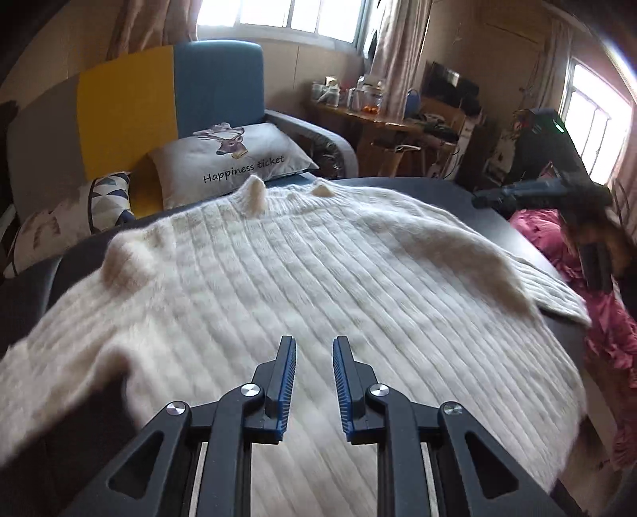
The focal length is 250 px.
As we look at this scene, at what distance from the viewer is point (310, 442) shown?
130 millimetres

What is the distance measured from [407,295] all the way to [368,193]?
0.194m

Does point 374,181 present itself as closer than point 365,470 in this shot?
No

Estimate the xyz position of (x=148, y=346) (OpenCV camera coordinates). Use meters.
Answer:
(-0.127, 0.054, 0.152)

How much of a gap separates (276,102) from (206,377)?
1.374 metres

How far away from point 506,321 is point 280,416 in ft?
0.947

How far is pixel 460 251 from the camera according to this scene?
0.842 feet

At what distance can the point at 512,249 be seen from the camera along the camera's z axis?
0.357 metres

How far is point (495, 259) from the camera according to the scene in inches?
9.52

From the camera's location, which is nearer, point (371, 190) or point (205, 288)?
point (205, 288)

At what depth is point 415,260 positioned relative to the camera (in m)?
0.268

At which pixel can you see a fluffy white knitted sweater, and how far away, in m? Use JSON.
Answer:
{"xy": [318, 286], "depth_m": 0.222}

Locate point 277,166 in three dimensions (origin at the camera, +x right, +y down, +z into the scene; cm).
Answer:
(-11.9, -36.1, 73.9)

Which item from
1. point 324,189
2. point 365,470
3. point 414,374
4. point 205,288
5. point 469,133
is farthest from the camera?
point 469,133

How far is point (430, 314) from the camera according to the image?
21.7cm

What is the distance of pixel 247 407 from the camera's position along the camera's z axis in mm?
71

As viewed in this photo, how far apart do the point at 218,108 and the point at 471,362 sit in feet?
3.350

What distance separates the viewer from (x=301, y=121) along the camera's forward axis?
77.6cm
